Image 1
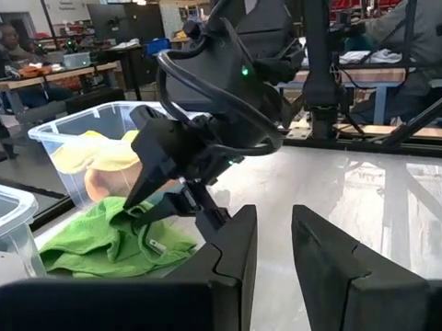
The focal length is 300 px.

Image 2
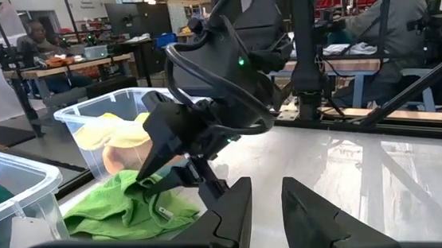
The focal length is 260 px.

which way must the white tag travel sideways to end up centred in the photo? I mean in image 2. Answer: Right.
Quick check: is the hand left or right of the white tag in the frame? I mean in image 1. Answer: Right.
